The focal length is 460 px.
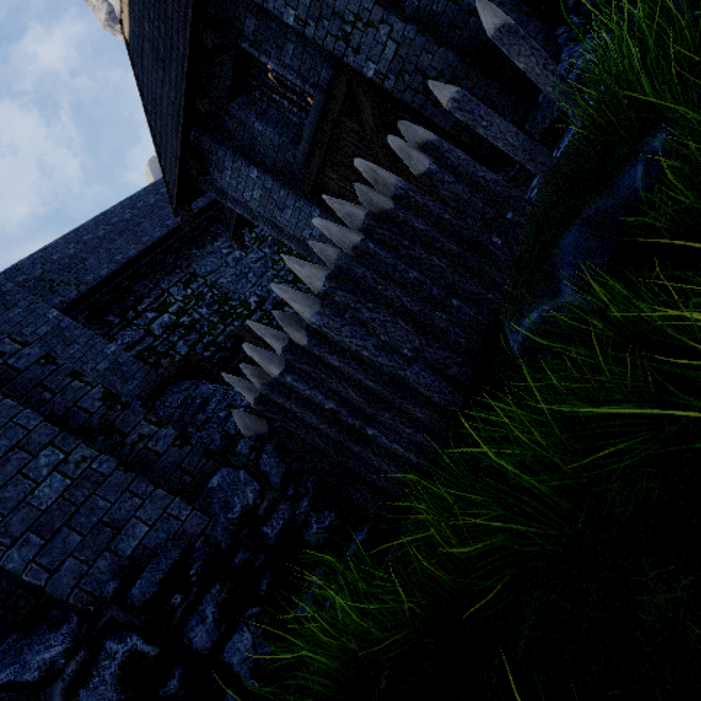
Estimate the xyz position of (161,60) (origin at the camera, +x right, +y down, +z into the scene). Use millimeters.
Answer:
(-3674, -5717, 9249)

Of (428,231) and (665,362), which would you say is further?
(428,231)

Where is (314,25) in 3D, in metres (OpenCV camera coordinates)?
(-0.55, -5.10, 7.14)

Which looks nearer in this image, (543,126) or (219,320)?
(543,126)

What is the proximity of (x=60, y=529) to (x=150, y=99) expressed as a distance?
31.9 feet

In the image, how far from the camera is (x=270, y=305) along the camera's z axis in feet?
71.7

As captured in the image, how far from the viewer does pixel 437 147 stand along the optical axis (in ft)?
14.8

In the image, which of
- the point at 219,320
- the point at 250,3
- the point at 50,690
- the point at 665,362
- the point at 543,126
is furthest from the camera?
the point at 219,320

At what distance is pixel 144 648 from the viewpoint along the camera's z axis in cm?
358

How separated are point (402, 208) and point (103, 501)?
3.65m

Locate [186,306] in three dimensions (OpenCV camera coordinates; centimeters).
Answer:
(-687, -188, 2033)

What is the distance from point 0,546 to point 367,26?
758 centimetres

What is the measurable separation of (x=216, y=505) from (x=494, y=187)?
404cm

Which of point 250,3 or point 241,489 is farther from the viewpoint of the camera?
point 250,3

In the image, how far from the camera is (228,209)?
1480 centimetres

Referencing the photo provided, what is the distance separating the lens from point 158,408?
10678 mm

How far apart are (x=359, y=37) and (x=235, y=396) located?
299 inches

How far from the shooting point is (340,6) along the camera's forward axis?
6791mm

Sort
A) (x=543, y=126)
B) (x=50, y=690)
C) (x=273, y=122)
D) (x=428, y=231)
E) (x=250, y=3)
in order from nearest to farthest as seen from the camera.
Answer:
(x=50, y=690), (x=428, y=231), (x=543, y=126), (x=250, y=3), (x=273, y=122)

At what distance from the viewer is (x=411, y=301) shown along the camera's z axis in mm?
4224

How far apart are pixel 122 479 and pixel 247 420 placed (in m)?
1.22

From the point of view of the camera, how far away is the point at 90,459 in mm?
4243

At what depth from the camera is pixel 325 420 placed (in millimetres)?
4734
